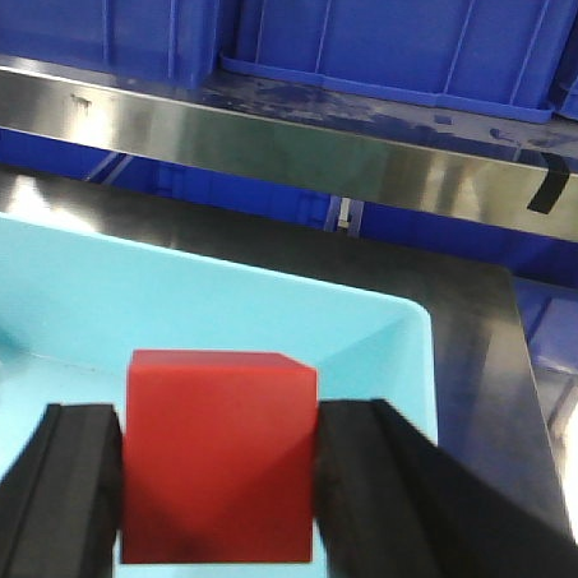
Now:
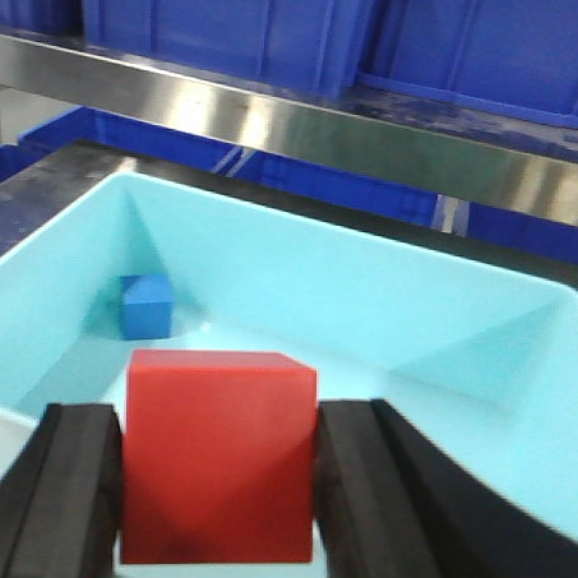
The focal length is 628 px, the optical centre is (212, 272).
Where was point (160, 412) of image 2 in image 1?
moved
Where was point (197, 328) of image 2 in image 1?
[17, 375]
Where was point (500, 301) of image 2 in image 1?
[346, 322]
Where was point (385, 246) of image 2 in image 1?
[214, 267]
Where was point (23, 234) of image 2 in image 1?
out of view
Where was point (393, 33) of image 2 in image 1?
[254, 13]
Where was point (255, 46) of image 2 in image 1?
[99, 32]
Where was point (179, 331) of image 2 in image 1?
out of view
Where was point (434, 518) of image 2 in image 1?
on the gripper
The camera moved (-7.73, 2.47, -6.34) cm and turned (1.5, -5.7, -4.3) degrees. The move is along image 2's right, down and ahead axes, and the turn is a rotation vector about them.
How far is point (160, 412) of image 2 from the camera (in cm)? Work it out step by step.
In image 1: it moved, so can't triangulate
Depth ≈ 10.8 cm
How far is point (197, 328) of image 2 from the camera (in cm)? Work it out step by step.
In image 1: (17, 375)
Lens distortion: small
Without the rotation = (17, 375) rotated by (-1.5, 5.7, 4.3) degrees = (75, 377)
Shift in x = 75 - 197 = -122 px
Pixels from centre = 75 - 212 = -137 px
Depth = (focal length * move right - pixels from centre * move ahead) / shift = (628 * (-7.73) - (-137) * (-6.34)) / (-122) = (-4854.44 - 868.58) / (-122) = -5723.02 / (-122) = 46.9 cm
